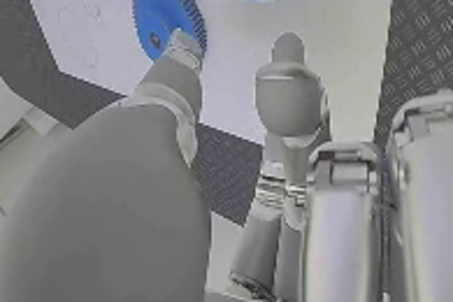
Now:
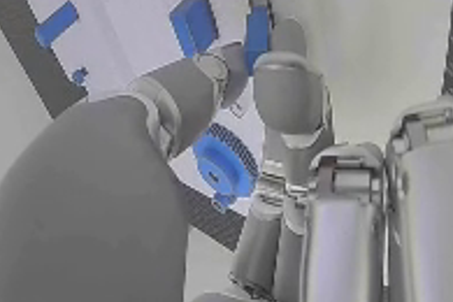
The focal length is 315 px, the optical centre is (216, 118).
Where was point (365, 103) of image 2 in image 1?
out of view
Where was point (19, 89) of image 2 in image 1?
out of view
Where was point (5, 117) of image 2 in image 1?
out of view
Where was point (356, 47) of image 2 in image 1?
out of view
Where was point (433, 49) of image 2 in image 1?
out of view
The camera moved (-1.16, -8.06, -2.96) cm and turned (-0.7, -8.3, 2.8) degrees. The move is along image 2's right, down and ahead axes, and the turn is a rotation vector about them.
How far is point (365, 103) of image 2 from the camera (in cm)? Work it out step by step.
Match in image 1: out of view, so can't triangulate
Depth ≈ 13.3 cm
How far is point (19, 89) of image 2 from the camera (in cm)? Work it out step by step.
Match in image 1: out of view, so can't triangulate
Depth ≈ 136.1 cm
